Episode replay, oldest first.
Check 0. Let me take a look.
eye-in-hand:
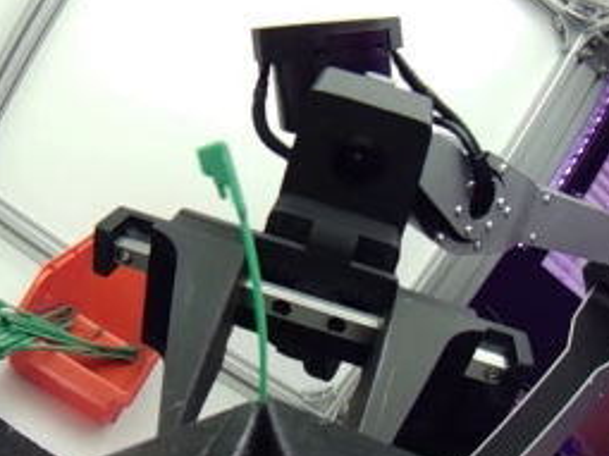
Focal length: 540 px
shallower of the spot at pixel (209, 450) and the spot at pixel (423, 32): the spot at pixel (209, 450)
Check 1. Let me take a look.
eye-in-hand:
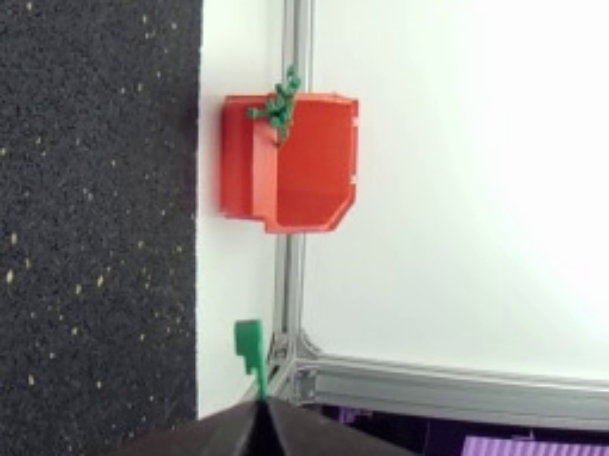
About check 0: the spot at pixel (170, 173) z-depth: 77.0 centimetres
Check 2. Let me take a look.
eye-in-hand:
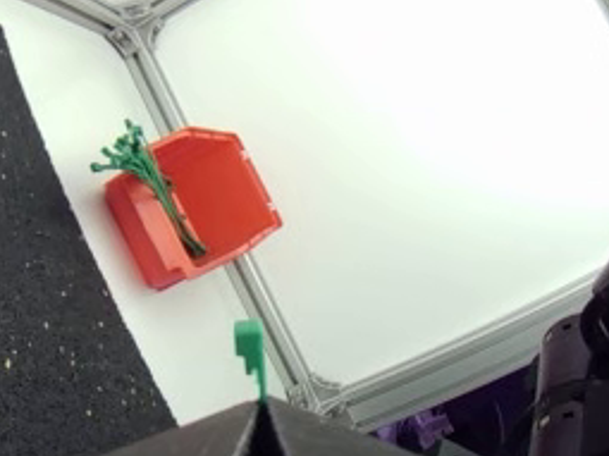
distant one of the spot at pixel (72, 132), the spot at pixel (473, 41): the spot at pixel (473, 41)
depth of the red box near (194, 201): 74.7 centimetres
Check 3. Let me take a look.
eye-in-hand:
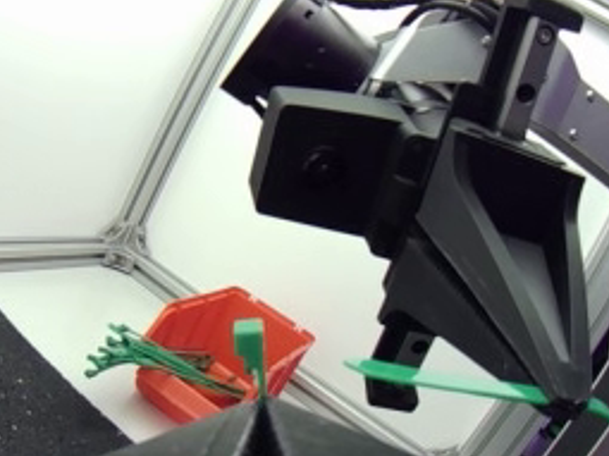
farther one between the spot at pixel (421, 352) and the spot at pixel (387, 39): the spot at pixel (387, 39)
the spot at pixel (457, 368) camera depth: 78.1 centimetres
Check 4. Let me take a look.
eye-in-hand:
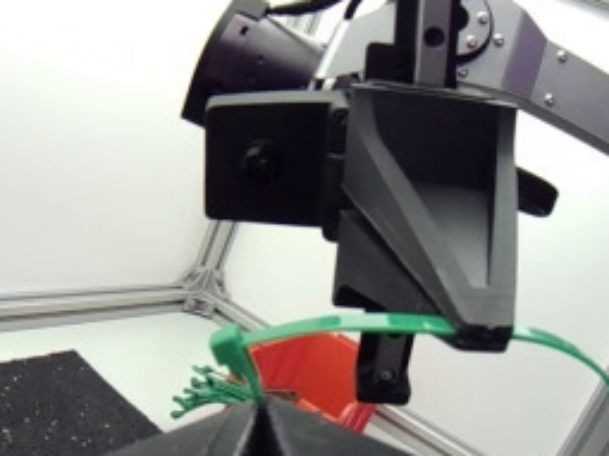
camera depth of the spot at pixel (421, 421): 81.0 centimetres
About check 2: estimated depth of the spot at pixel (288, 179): 84.2 centimetres
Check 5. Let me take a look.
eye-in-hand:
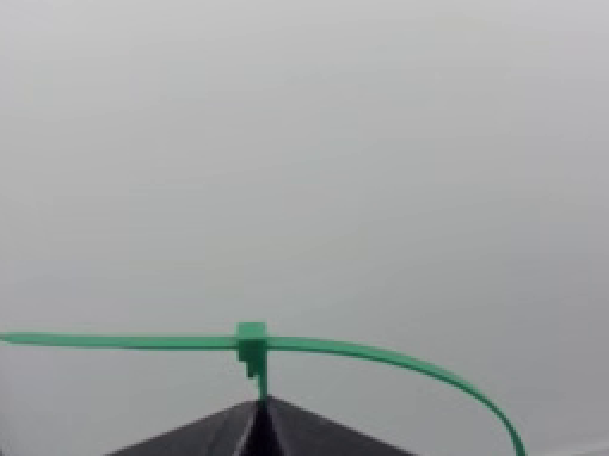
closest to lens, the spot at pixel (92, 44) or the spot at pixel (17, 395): the spot at pixel (92, 44)
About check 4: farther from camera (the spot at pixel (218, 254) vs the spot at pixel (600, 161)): the spot at pixel (218, 254)
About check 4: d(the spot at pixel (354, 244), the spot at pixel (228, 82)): 11.9 centimetres
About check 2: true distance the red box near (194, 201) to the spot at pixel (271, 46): 28.5 centimetres
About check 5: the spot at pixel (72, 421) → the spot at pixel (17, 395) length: 6.0 centimetres
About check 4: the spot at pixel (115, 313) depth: 81.9 centimetres
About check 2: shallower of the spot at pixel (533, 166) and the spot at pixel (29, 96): the spot at pixel (29, 96)
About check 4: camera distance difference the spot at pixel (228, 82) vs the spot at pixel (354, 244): 8.4 centimetres
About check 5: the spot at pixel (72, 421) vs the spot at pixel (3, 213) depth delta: 6.6 centimetres
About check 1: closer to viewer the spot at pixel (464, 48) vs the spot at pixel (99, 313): the spot at pixel (99, 313)
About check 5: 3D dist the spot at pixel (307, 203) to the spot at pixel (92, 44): 19.7 centimetres
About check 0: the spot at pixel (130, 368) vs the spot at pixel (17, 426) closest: the spot at pixel (17, 426)
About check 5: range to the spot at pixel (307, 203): 39.9 centimetres
